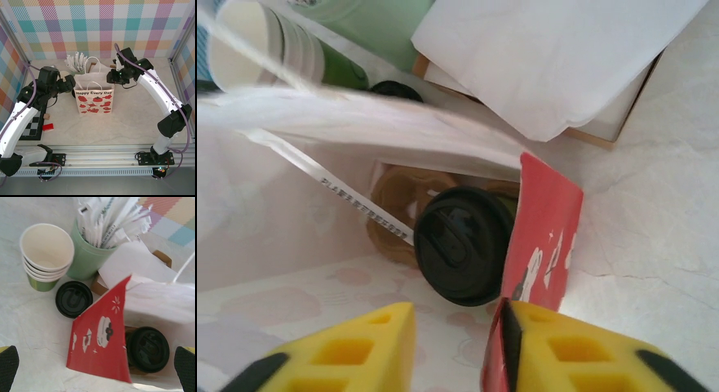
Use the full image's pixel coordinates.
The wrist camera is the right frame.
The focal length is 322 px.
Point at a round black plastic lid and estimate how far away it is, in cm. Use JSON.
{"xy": [462, 245], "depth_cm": 23.2}
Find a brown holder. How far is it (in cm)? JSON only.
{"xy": [609, 135], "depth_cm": 28.6}
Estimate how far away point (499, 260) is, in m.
0.223
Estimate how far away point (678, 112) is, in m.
0.278
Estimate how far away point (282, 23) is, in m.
0.284
